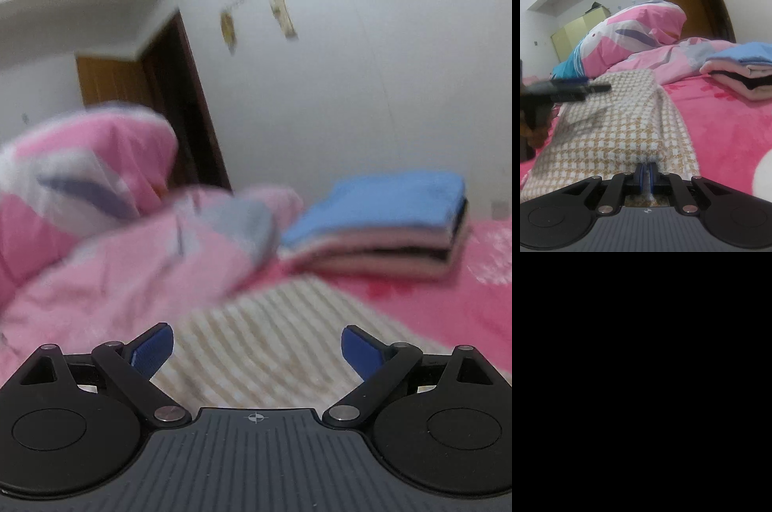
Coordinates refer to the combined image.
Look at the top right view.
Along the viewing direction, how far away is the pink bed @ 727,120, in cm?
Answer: 22.5
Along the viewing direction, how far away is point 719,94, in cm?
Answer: 32.6
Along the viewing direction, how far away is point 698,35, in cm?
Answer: 195.4
